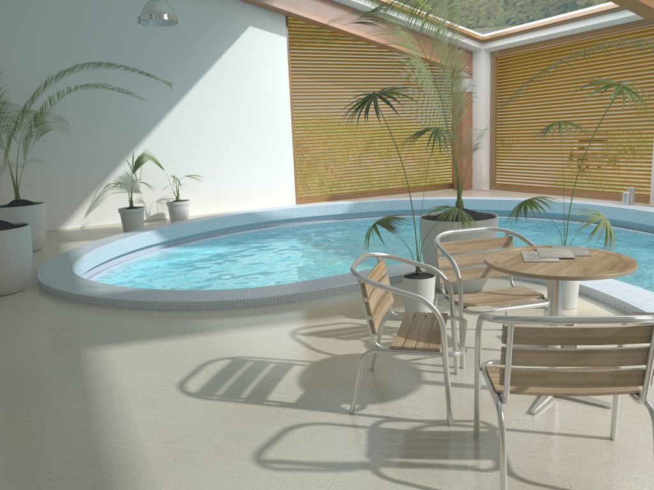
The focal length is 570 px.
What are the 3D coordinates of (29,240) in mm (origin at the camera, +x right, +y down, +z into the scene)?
(-2923, -47, 5568)

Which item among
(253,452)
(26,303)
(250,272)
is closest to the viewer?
(253,452)

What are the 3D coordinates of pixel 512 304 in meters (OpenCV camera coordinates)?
(1.46, 0.47, 4.47)

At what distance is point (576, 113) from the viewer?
10.9 metres

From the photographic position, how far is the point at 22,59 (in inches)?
354

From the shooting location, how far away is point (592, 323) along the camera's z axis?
6.27 ft

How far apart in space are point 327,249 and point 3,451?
589 cm

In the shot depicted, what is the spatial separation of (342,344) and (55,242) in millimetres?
6276

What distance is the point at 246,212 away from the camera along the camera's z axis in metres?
10.2

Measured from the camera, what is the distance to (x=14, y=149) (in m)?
9.13

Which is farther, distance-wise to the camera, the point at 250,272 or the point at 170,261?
the point at 170,261

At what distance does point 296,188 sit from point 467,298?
8.45 meters

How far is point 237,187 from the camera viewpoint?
1090 centimetres

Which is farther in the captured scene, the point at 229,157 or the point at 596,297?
the point at 229,157

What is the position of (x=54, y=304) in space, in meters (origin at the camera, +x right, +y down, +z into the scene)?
(-2.45, 0.53, 5.09)

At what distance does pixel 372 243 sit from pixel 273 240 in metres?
1.68

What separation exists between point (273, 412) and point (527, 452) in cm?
122

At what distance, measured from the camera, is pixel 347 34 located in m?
11.3

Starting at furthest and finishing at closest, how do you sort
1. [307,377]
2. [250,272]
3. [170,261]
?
[170,261] → [250,272] → [307,377]

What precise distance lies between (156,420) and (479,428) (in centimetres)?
158

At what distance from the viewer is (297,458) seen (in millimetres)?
2468

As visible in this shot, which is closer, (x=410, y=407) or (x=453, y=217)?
(x=410, y=407)

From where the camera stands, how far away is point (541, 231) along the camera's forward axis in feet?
29.2
